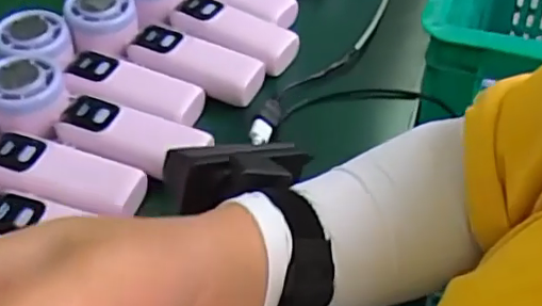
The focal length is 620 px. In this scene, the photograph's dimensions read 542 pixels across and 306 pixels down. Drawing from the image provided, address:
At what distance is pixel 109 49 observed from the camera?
1.587 feet

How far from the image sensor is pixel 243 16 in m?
0.513

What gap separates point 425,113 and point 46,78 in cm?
28.4

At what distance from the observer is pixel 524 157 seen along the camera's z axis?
0.275m

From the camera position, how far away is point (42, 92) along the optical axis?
0.423 m

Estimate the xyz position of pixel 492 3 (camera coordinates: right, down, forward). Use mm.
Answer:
(293, -197, 821)

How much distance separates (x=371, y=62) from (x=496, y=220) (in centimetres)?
38.5

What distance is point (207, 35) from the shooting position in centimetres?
49.9

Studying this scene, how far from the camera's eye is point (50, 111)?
1.407 ft

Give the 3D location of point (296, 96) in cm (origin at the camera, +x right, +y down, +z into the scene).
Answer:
(2.0, -4.4, 48.6)

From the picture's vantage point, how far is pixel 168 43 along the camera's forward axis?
48.6 cm

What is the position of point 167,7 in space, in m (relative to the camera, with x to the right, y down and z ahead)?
(-0.088, -0.123, 0.524)

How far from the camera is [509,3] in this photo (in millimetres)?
865

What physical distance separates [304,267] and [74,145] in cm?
22.0

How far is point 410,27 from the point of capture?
2.193ft
